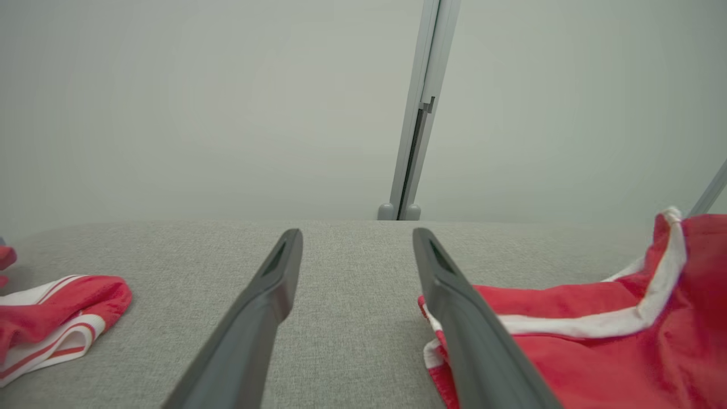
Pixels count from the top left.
I need to know: is the spot at pixel column 604, row 162 nearer the camera than the spot at pixel column 262, row 85 is? Return a boolean.

false

How far away from the viewer does the spot at pixel column 551, row 322 sit?

8.7 in

Give me the range from the camera to the spot at pixel column 505, row 312.

9.0 in

